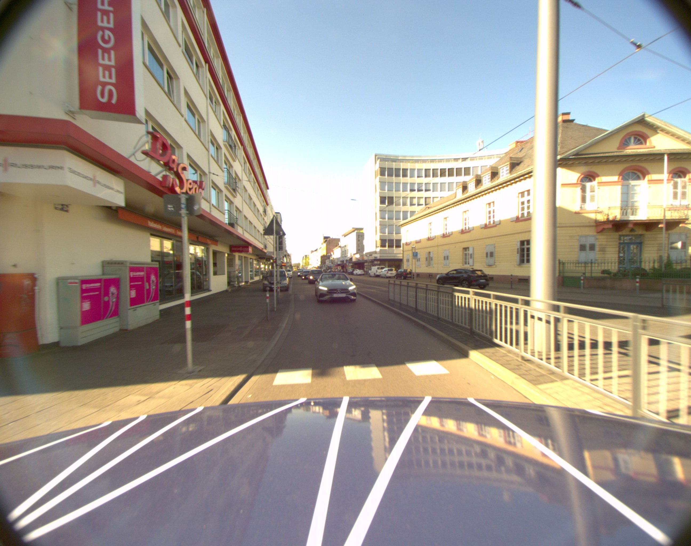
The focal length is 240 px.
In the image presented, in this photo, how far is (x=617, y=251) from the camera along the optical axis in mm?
16991

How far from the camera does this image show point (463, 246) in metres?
27.2

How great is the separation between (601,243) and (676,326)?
578 inches

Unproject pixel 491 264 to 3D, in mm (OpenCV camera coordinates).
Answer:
(13822, -1073, 23166)

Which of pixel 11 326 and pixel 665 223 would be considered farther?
pixel 665 223

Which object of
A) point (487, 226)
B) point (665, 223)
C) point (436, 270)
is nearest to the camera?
point (665, 223)

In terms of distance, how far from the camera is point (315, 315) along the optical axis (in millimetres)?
8889

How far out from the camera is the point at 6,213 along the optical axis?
433cm

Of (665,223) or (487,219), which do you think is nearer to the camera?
(665,223)

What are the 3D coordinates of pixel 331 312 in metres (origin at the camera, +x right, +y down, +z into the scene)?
(-0.61, 1.43, 9.39)

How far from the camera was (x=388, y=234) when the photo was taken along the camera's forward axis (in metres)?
54.9

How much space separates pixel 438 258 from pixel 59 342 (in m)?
32.7

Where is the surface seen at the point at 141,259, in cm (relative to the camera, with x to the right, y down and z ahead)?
(-629, -48, 744)

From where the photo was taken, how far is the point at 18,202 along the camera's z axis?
417 centimetres

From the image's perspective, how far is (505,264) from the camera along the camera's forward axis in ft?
71.4

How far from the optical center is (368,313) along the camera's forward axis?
9176 mm

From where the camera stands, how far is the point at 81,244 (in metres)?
5.34

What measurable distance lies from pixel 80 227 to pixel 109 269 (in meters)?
1.03

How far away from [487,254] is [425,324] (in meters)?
21.0

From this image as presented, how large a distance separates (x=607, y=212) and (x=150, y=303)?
86.0ft

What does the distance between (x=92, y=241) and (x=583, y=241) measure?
25.5 meters

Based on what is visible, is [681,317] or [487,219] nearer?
[681,317]

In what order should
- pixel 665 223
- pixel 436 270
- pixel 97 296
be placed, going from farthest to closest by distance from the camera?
pixel 436 270
pixel 665 223
pixel 97 296
